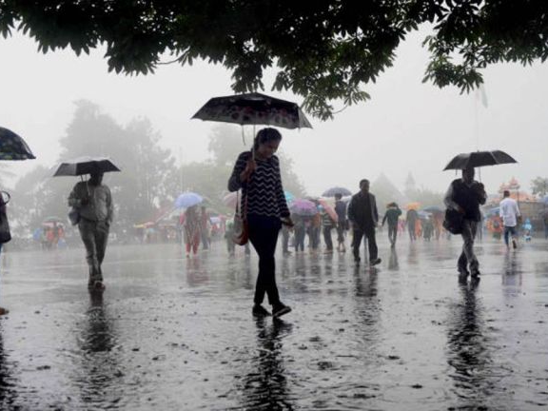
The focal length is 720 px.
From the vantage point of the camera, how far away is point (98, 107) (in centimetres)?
7498

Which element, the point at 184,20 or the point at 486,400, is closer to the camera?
the point at 486,400

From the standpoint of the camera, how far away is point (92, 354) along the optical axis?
538 cm

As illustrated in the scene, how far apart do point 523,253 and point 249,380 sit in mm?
16838

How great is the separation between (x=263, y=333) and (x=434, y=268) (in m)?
8.84

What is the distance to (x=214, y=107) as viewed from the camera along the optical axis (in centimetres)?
770

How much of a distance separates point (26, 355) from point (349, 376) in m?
2.54

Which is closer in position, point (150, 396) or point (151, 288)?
point (150, 396)

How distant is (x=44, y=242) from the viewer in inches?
1894

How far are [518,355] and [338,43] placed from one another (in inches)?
300

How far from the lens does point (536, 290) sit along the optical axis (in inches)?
378

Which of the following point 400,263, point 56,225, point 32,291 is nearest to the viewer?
point 32,291

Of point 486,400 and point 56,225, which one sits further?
point 56,225

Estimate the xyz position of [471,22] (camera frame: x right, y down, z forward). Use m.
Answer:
(2.16, -2.00, 8.03)

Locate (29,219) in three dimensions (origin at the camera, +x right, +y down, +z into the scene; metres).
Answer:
(-25.80, 1.46, 75.45)

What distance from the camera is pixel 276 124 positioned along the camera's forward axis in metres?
7.82

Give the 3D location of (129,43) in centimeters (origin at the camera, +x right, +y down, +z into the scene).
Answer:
(-144, -162, 719)

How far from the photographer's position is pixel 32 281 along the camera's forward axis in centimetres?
1384

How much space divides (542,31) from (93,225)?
6.94m

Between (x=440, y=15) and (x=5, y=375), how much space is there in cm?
584

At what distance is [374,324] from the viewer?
21.8ft

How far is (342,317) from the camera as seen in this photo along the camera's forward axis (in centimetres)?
721

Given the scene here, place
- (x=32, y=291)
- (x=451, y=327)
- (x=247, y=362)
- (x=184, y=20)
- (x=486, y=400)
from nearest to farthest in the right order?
1. (x=486, y=400)
2. (x=247, y=362)
3. (x=451, y=327)
4. (x=184, y=20)
5. (x=32, y=291)
